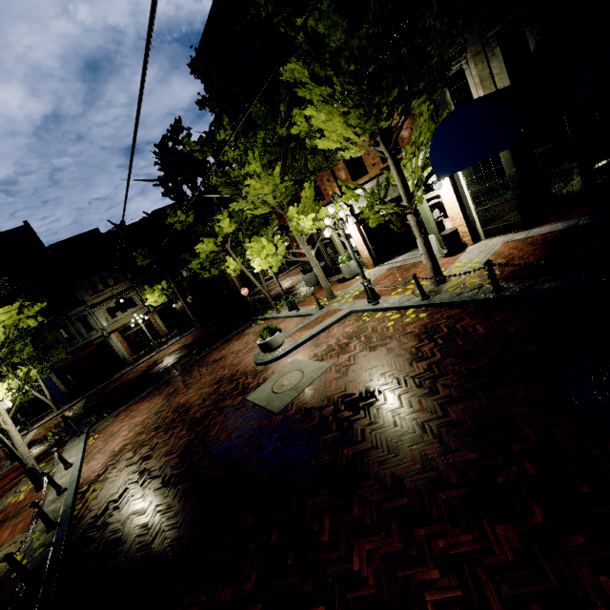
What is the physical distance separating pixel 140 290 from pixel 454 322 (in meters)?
30.1

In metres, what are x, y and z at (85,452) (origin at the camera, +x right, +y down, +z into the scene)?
(-8.58, 5.75, 11.91)

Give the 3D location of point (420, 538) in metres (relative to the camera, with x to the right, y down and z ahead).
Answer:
(1.32, 2.67, 3.49)

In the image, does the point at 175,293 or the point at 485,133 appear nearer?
the point at 485,133

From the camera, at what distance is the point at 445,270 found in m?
10.5

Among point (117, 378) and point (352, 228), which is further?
point (117, 378)

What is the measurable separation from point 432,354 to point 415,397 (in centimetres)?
140

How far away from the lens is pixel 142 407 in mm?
13688

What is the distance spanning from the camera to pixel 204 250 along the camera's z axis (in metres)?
15.9

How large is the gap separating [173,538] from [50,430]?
63.8 ft

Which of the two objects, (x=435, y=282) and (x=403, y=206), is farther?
(x=435, y=282)

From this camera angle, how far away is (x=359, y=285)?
14047 mm

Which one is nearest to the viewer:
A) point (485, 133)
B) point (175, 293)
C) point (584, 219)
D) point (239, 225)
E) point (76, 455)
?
point (485, 133)

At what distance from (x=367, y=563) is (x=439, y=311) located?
6.27 m

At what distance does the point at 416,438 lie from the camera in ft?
15.7

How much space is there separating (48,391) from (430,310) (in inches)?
1105

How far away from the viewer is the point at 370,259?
1555 centimetres

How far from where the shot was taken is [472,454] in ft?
13.5

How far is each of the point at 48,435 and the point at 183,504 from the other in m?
17.7

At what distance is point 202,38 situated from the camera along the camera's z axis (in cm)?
1523

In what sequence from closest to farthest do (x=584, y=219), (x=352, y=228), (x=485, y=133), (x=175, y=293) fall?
(x=485, y=133) → (x=584, y=219) → (x=352, y=228) → (x=175, y=293)

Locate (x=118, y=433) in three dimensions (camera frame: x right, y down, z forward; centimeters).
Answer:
(-736, 506, 1205)

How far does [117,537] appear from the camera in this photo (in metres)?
6.17
